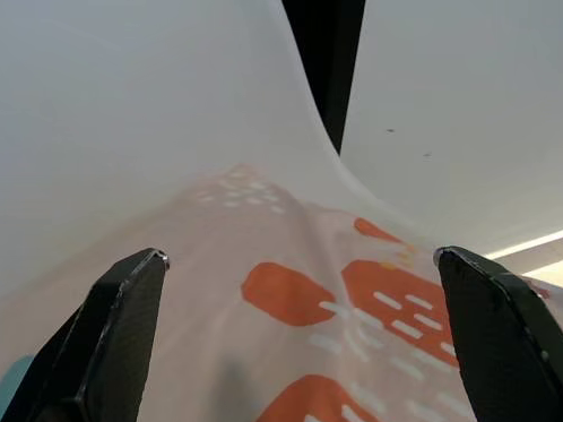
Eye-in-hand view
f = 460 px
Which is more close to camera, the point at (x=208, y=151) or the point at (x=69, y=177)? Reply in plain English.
Of the two, the point at (x=208, y=151) and the point at (x=69, y=177), the one nearest the camera is the point at (x=69, y=177).

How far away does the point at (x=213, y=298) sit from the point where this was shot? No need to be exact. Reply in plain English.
The point at (x=213, y=298) is at a depth of 0.26 metres.

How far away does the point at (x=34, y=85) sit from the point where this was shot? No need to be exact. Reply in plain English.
Measured from the camera, the point at (x=34, y=85) is 0.32 metres away.

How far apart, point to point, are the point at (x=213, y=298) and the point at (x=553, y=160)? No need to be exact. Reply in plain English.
Measured point to point, the point at (x=213, y=298) and the point at (x=553, y=160) are 0.84 metres apart.

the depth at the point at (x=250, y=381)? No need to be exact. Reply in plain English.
From the lens, the point at (x=250, y=381) is about 0.21 metres away.

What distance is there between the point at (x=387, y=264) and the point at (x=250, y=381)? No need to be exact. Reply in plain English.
Going straight from the point at (x=387, y=264) to the point at (x=250, y=381) covers 0.14 metres.

